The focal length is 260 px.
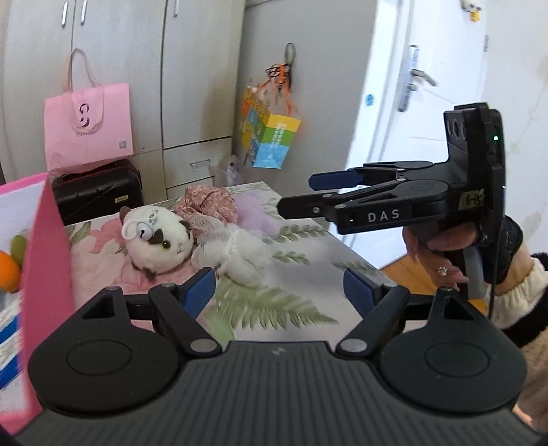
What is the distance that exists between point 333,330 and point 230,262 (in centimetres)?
12.9

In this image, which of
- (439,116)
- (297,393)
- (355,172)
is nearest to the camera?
(297,393)

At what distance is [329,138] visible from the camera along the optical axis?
71.5cm

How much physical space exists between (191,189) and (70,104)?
2.232 feet

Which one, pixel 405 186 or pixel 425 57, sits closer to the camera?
pixel 405 186

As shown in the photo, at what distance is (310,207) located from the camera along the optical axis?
0.196m

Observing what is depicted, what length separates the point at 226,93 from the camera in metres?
1.029

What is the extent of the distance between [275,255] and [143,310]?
0.251m

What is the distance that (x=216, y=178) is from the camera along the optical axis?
3.888 ft

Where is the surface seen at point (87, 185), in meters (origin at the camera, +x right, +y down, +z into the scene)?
(-0.594, -0.082, 0.645)

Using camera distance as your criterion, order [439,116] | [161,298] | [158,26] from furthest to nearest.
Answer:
[439,116]
[158,26]
[161,298]

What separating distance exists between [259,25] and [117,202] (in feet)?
2.856

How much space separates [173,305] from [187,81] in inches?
40.35

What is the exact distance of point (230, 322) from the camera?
0.772ft

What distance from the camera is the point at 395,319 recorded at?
0.074 metres

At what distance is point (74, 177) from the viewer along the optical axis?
0.661m

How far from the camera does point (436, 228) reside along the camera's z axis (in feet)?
0.578

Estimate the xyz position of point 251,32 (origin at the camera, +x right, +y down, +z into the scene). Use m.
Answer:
(-0.106, -0.769, 0.906)

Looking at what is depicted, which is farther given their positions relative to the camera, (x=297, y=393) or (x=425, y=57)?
(x=425, y=57)

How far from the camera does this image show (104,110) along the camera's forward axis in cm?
64.3

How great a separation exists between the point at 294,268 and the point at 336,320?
0.088 metres

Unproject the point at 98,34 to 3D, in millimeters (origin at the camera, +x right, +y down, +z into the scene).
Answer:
(-606, -602, 547)
